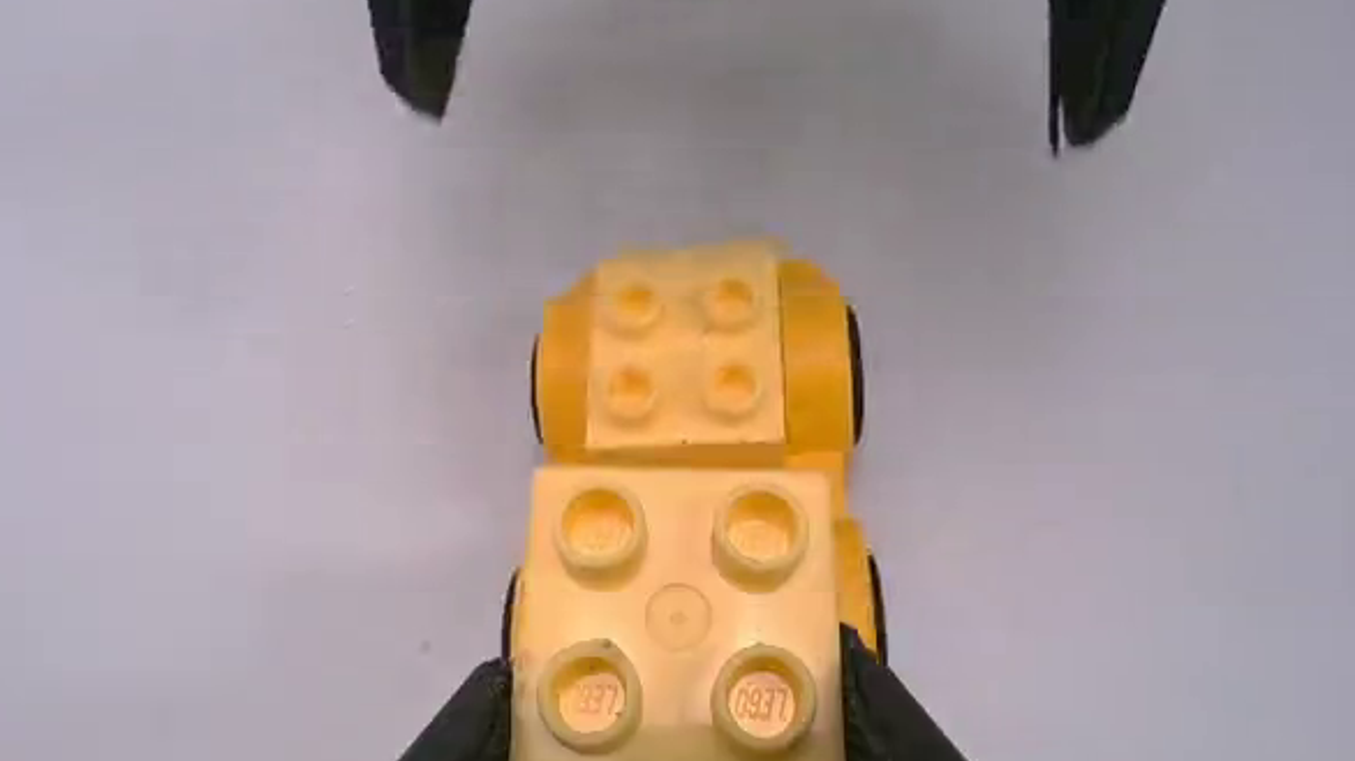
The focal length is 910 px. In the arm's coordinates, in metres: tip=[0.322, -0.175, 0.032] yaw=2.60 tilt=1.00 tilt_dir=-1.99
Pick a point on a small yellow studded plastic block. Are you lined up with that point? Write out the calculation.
Small yellow studded plastic block: pixel (678, 739)
Where the gripper would land if it went straight down: (678, 706)
Error right in the image ~ 0.002 m
Error up in the image ~ -0.005 m
Image right, in the arm's axes = (cos(yaw), sin(yaw)) = (cos(2.60), sin(2.60)) = (-0.857, 0.516)
Image up, in the arm's axes = (-sin(yaw), cos(yaw)) = (-0.516, -0.857)
Move = error right * image right + error up * image up = 0.002 * (-0.857, 0.516) + (-0.005) * (-0.516, -0.857) = (0.001, 0.005) m
Goal = tip + move = (0.322, -0.175) + (0.001, 0.005) = (0.323, -0.170) m
Distance to move = sqrt(0.001**2 + 0.005**2) = 0.005 m
Lined up (within 0.02 m)? 0.005 < 0.02, so yes
